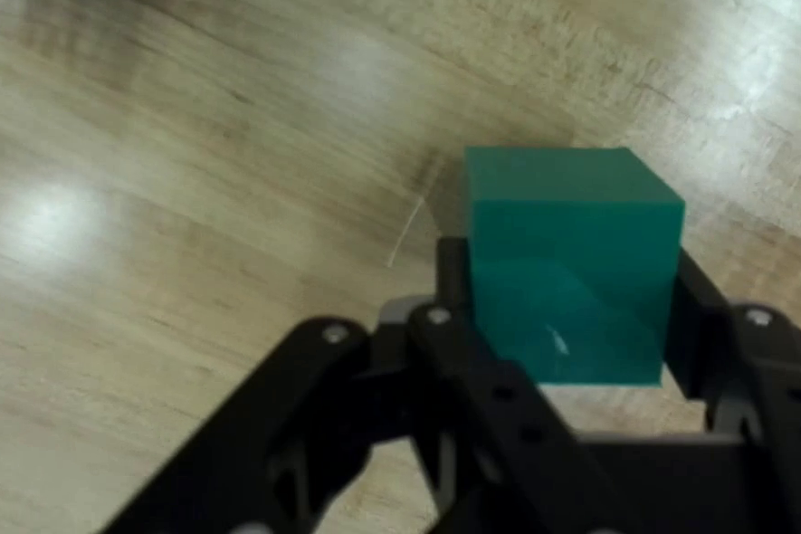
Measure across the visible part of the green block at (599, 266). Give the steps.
Actual span ≈ 4.5 cm
Edge pixels: (471, 265), (676, 267)
Span in the image = √((676 - 471)² + (267 - 265)²) = 205 px
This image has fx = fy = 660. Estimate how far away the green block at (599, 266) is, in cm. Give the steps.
Distance from the camera = focal length × actual span / span in the image = 660 × 4.5 / 205 = 14.5 cm
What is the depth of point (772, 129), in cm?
19.9
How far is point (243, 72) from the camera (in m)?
0.186
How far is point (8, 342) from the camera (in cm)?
20.7
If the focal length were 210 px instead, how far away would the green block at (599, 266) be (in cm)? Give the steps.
Distance from the camera = focal length × actual span / span in the image = 210 × 4.5 / 205 = 4.6 cm
